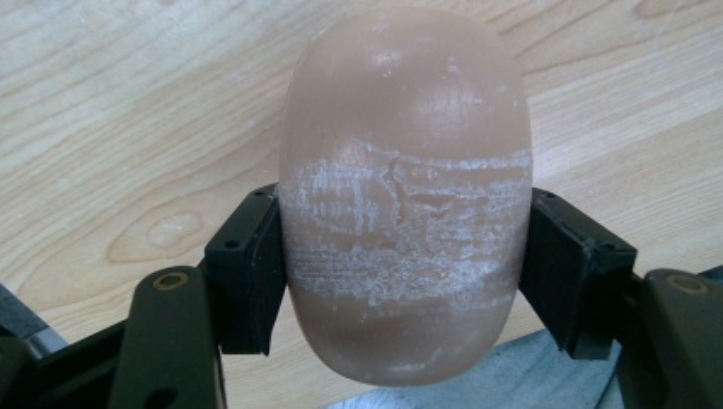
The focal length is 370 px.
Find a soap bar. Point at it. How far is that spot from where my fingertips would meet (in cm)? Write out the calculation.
Where the fingertips would meet: at (395, 225), depth ~ 11.2 cm
Soap bar: at (404, 176), depth ~ 7.2 cm
Forward = object depth - fingertip depth = 7.2 - 11.2 = -4.0 cm
Right of the fingertips ~ -0.2 cm
Down from the fingertips ~ -1.2 cm
Total distance = sqrt(forward**2 + right**2 + down**2) = sqrt((-4.0)**2 + (-0.2)**2 + (-1.2)**2) = 4.2 cm
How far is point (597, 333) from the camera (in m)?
0.073
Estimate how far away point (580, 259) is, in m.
0.070
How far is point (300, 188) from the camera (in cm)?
7.8
